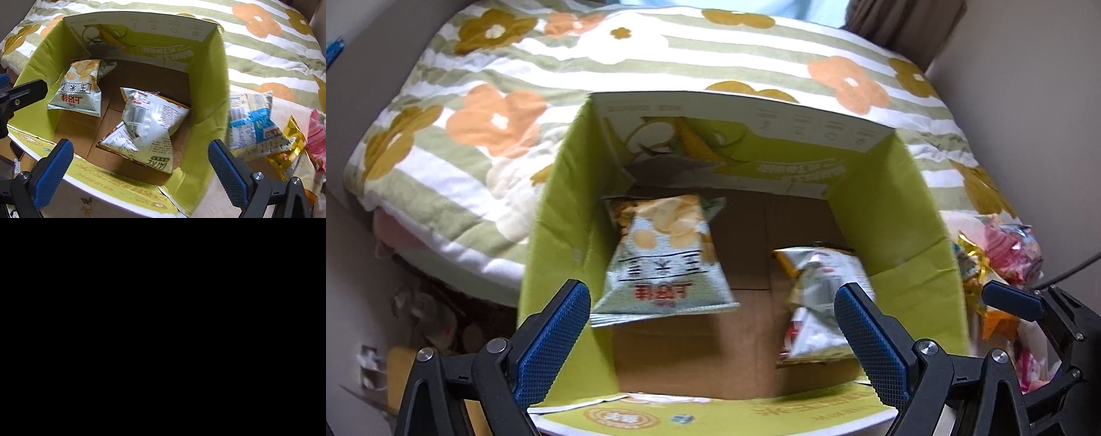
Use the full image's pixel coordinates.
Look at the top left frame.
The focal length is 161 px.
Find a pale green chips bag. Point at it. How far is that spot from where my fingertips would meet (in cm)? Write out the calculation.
Where the fingertips would meet: pixel (140, 140), depth ≈ 12.9 cm
Pale green chips bag: pixel (79, 89), depth ≈ 26.5 cm
Ahead = object depth - fingertip depth = 26.5 - 12.9 = 13.6 cm
Right of the fingertips ≈ -10.6 cm
Down from the fingertips ≈ -4.8 cm
Distance = √(ahead² + right² + down²) = √(13.6² + (-10.6)² + (-4.8)²) = 17.9 cm
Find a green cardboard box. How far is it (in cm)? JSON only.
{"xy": [207, 100], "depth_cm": 20.4}
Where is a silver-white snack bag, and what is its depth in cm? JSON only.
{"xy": [150, 123], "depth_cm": 20.2}
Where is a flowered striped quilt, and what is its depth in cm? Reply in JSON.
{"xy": [243, 3], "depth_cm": 63.4}
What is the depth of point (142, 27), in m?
0.258
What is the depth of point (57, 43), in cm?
28.9
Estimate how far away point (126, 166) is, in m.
0.245
